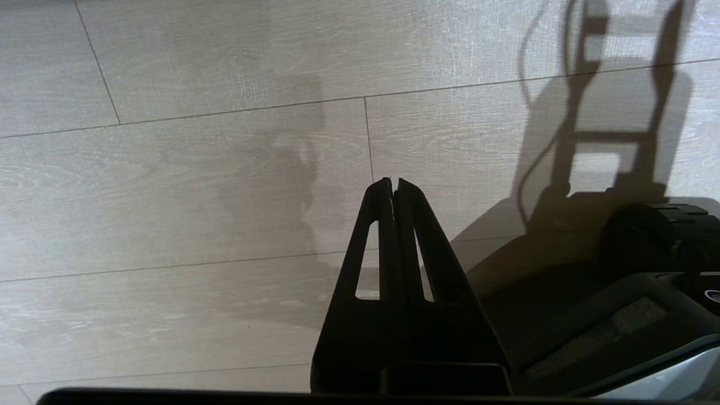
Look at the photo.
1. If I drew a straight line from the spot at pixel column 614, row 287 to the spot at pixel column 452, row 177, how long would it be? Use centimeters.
Just about 20.3 cm.
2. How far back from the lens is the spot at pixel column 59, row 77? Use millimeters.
It's 405 mm away.
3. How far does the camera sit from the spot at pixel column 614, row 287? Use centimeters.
31.1 cm or so.
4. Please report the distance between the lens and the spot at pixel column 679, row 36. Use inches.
About 15.0 in from the camera.
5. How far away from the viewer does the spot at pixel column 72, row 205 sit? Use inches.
18.5 in.
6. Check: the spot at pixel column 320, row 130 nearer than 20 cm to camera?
no
